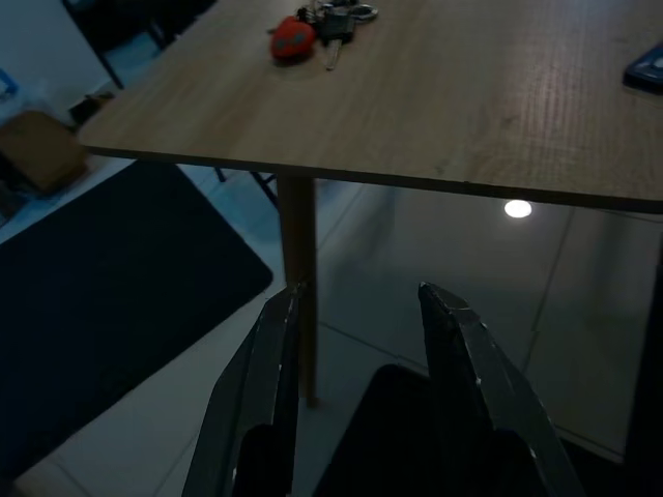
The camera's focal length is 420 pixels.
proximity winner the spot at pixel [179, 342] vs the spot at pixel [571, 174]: spot at pixel [571, 174]
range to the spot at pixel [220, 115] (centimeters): 30.4
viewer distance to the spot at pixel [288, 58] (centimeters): 33.2
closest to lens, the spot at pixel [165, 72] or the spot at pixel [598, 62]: spot at pixel [598, 62]
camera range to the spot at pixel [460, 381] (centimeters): 7.5
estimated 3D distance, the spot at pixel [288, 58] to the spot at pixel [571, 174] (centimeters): 23.3
